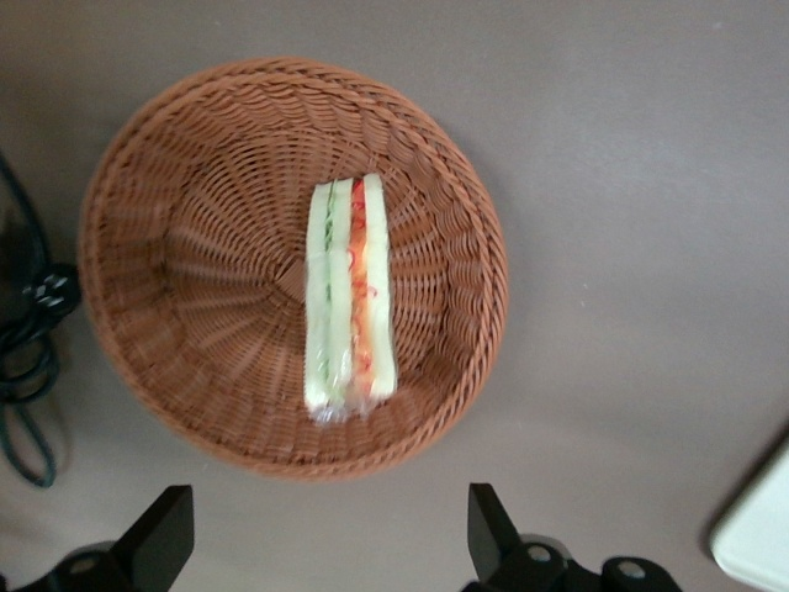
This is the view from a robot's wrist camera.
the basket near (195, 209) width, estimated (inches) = 11.3
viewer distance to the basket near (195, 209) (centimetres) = 34.9
